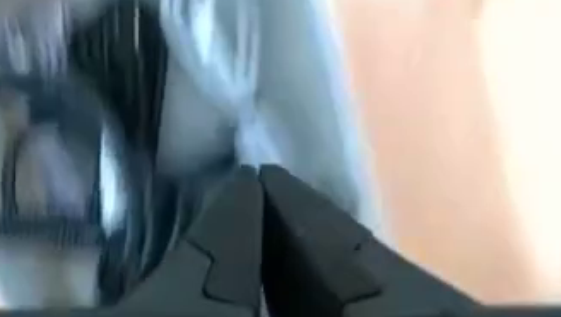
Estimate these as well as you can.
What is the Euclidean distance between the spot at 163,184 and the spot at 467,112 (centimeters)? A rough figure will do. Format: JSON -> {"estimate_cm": 13}
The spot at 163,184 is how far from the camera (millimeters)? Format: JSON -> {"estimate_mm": 223}
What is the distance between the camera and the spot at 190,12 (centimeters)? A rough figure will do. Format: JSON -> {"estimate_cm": 22}
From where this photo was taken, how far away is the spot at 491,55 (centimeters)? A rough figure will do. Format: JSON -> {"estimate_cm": 24}
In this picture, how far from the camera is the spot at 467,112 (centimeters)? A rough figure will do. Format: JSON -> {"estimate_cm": 24}
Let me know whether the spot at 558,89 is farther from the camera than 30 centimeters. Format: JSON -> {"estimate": false}
